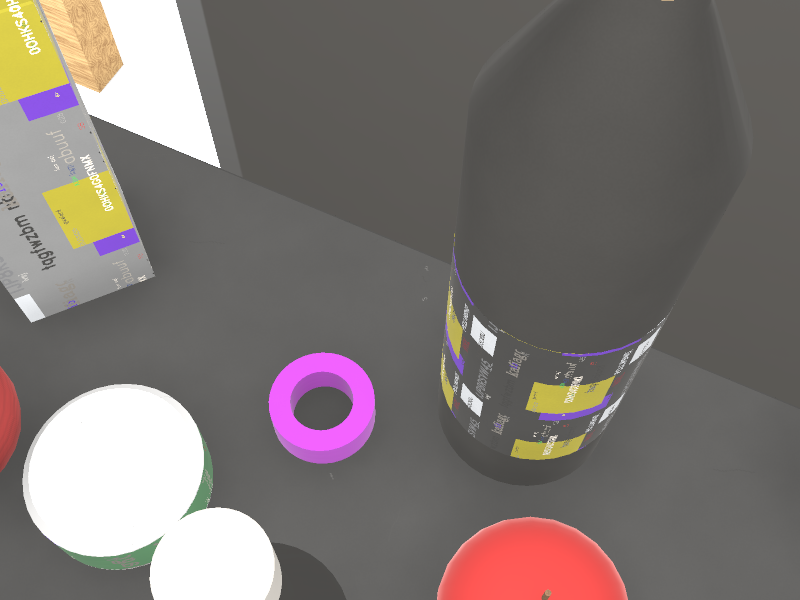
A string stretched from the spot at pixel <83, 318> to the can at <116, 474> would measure 11.4 centimeters.
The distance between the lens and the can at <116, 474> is 44.0 centimeters.
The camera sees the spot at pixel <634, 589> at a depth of 45.1 centimeters.
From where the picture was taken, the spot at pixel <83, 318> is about 51.9 centimeters away.
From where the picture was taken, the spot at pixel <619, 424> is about 49.1 centimeters away.
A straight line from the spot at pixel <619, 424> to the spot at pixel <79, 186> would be 29.5 centimeters long.
